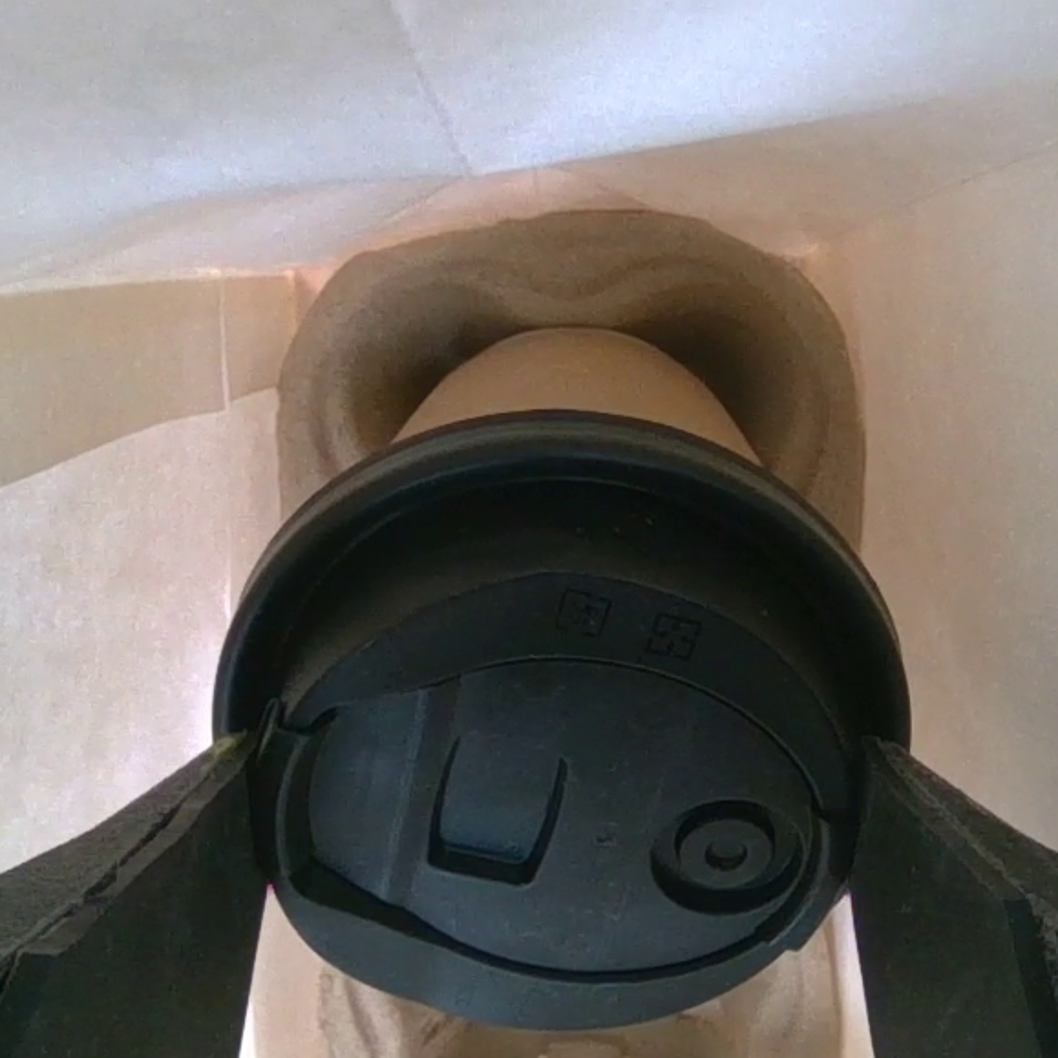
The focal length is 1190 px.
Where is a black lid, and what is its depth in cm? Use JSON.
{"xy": [567, 673], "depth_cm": 13.1}
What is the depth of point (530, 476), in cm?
13.6
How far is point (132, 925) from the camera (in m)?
0.10
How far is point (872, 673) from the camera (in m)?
0.14
